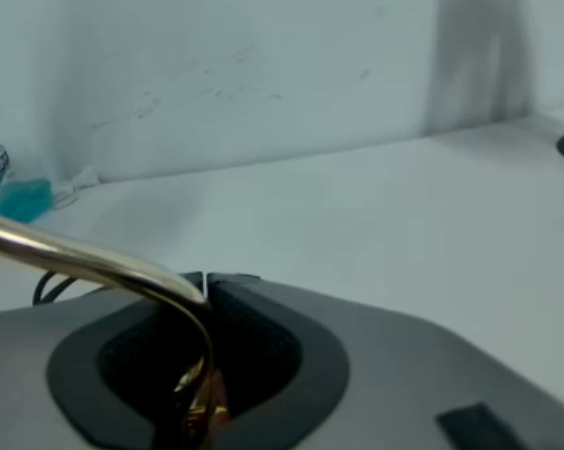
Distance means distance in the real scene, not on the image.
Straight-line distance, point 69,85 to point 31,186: 22.3 centimeters.
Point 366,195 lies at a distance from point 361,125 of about 14.9 centimeters.
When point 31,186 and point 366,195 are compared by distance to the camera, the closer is point 366,195.
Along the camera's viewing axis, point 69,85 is 28.7 centimeters out.
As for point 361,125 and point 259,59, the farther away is point 361,125.
